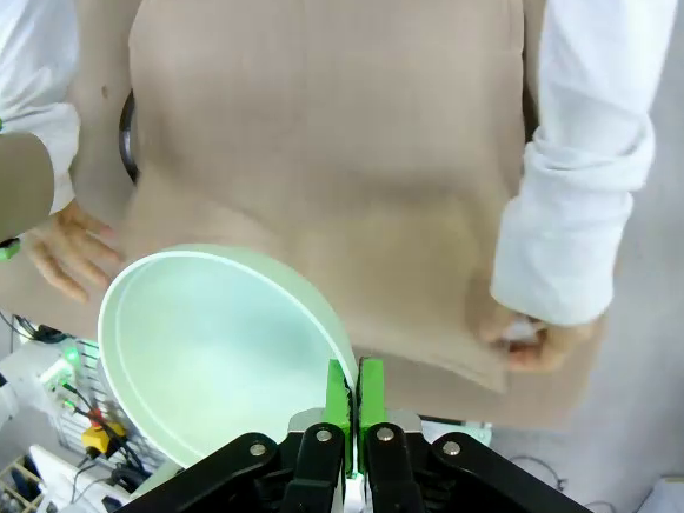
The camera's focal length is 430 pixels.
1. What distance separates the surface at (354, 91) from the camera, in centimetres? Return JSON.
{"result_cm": 37.7}
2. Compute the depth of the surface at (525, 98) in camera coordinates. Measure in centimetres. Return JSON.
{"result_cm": 33.8}
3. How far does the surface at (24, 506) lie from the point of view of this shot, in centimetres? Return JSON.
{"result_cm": 215.2}
